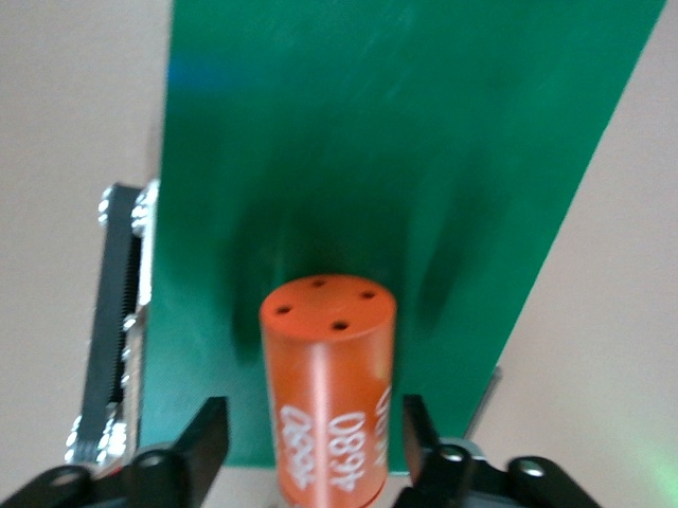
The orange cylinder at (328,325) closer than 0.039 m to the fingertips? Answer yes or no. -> No
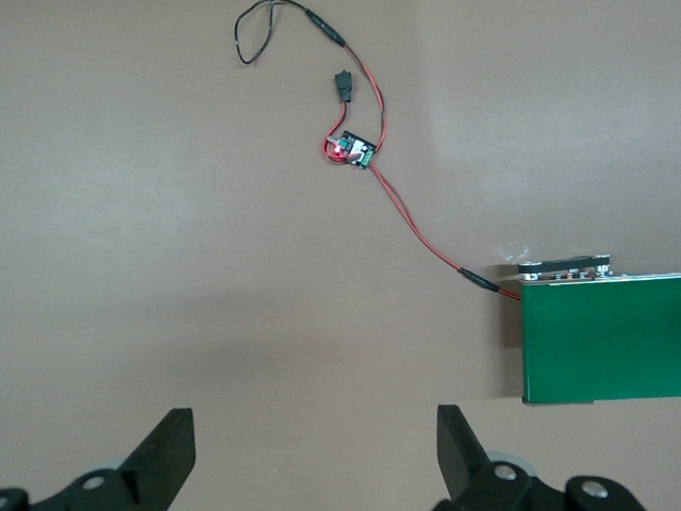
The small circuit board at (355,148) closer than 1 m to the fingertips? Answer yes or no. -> Yes
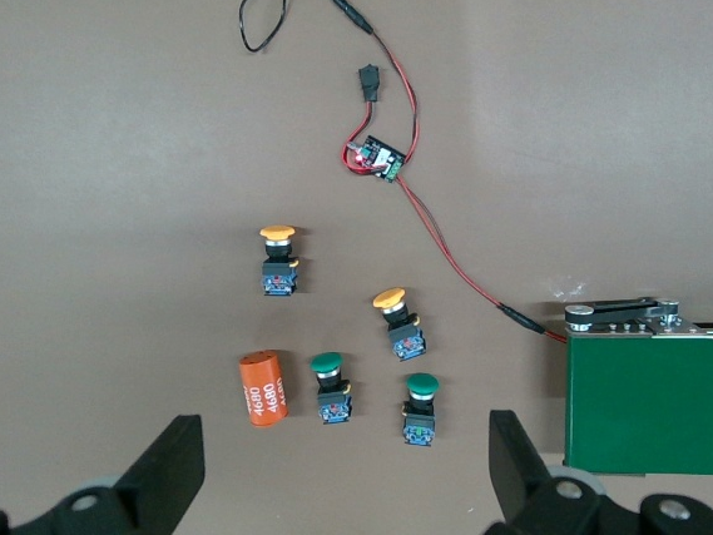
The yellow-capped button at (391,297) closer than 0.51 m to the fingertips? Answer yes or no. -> Yes
